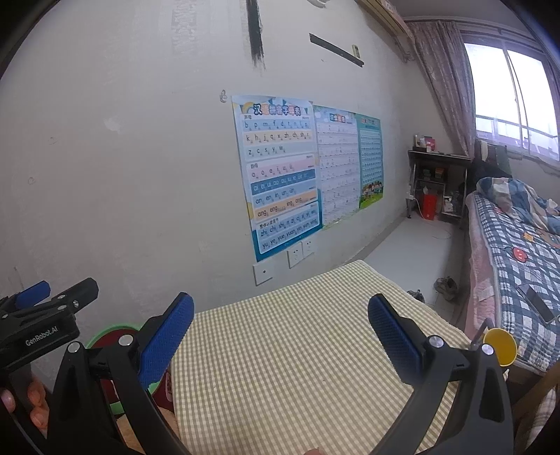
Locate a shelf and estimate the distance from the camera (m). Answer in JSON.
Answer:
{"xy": [438, 182], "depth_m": 1.823}

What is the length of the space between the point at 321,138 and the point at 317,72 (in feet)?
1.078

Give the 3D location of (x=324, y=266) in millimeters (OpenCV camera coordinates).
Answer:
(237, 156, 1105)

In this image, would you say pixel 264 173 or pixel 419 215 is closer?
pixel 264 173

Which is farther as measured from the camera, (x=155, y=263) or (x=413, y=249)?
(x=413, y=249)

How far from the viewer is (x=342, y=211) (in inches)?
43.55

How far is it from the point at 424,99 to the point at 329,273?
2.487 metres

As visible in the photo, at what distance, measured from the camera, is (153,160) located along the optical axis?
0.463 m

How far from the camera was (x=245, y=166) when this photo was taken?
65.6cm

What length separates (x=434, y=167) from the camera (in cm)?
184.5

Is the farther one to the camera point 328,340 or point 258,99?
point 258,99

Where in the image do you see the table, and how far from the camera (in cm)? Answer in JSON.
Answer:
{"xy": [287, 354], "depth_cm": 35.3}

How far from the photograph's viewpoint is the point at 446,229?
168.6cm

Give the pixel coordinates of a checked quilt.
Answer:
[518,266]

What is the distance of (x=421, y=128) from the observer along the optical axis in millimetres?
1845

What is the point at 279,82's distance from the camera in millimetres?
652

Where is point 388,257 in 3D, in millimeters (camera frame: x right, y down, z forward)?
(791, 153, 1426)

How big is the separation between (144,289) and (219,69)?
2.271 ft

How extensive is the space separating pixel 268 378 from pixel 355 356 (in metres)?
0.156

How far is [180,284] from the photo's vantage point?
0.594m

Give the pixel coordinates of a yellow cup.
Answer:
(499, 347)
